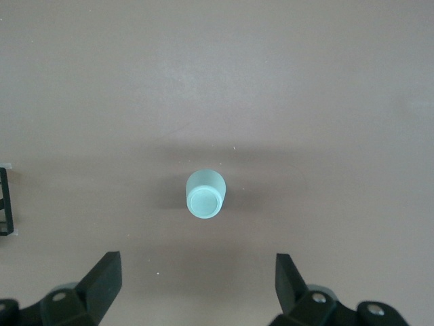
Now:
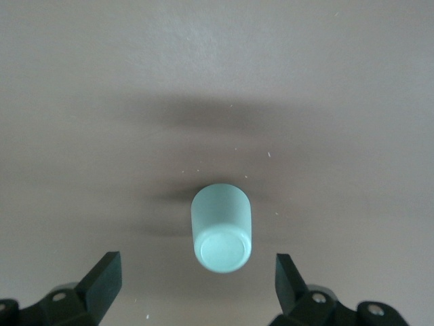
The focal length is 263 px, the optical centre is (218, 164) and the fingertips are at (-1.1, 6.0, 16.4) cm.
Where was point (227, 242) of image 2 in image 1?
[206, 196]
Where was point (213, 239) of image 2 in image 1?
[198, 194]
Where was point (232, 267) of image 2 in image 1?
[210, 215]
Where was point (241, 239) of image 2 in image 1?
[216, 196]
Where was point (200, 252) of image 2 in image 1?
[190, 203]
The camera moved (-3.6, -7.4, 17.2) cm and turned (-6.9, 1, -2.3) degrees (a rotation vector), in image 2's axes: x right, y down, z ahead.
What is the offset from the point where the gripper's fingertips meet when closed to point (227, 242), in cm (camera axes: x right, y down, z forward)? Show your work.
In image 1: (206, 196)
Lens distortion: small
With the camera's turn undone = (206, 196) rotated by (6.9, -1, 2.3) degrees = (201, 164)
Parallax in y = 164 − 242 = -78 px
Pixels from centre = 164 − 164 = 0 px
Depth = (focal length × move down − pixels from centre × move ahead) ÷ parallax = (263 × (-7.4) − 0 × 17.2) ÷ (-78) = (-1946.2 − 0) ÷ (-78) = -1946.2 ÷ (-78) = 25.0 cm
Right of the camera = (x − centre x) × depth ÷ focal length = (227 − 218) × 25.0 ÷ 263 = 0.9 cm
Down from the camera = (y − centre y) × depth ÷ focal length = (242 − 164) × 25.0 ÷ 263 = 7.4 cm
From the fingertips = (right, down, depth) − fingertips = (0.9, 7.4, 25.0) − (-1.1, 6.0, 16.4) = (2.0, 1.4, 8.6) cm
Would closing now pinch that exact spot? no
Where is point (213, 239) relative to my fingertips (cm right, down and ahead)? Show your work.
In image 1: (198, 194)
Lens distortion: small
With the camera's turn undone = (198, 194) rotated by (6.9, -1, 2.3) degrees = (193, 161)
Parallax in y = 161 − 239 = -78 px
Pixels from centre = 161 − 164 = -3 px
Depth = (focal length × move down − pixels from centre × move ahead) ÷ parallax = (263 × (-7.4) − (-3) × 17.2) ÷ (-78) = (-1946.2 − (-51.6)) ÷ (-78) = -1894.6 ÷ (-78) = 24.3 cm
Right of the camera = (x − centre x) × depth ÷ focal length = (213 − 218) × 24.3 ÷ 263 = -0.5 cm
Down from the camera = (y − centre y) × depth ÷ focal length = (239 − 164) × 24.3 ÷ 263 = 6.9 cm
From the fingertips = (right, down, depth) − fingertips = (-0.5, 6.9, 24.3) − (-1.1, 6.0, 16.4) = (0.6, 0.9, 7.9) cm
Would closing now pinch that exact spot? no
